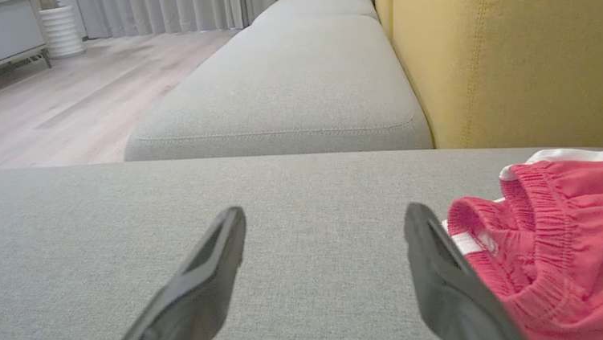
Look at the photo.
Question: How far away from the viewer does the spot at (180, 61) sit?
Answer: approximately 276 centimetres

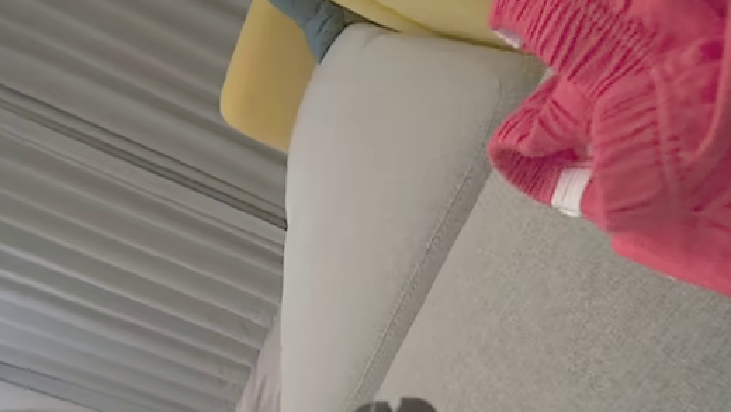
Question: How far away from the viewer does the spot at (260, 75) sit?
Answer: approximately 293 centimetres

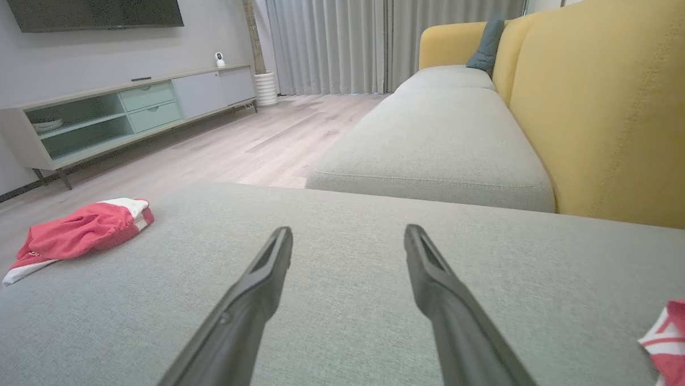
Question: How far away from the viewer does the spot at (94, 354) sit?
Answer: approximately 25 centimetres

